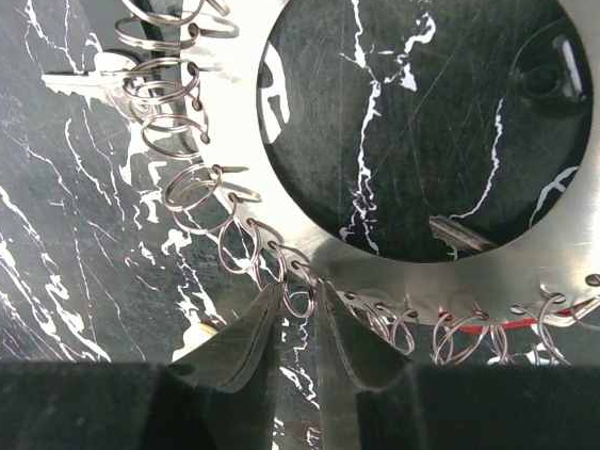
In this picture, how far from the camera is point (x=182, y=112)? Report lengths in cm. 14.3 cm
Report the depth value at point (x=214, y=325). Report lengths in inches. 8.4 in
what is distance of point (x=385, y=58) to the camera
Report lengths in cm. 10.7 cm
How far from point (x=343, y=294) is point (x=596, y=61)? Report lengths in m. 0.101 m
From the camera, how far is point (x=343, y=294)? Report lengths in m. 0.155 m
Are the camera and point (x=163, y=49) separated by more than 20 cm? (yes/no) No
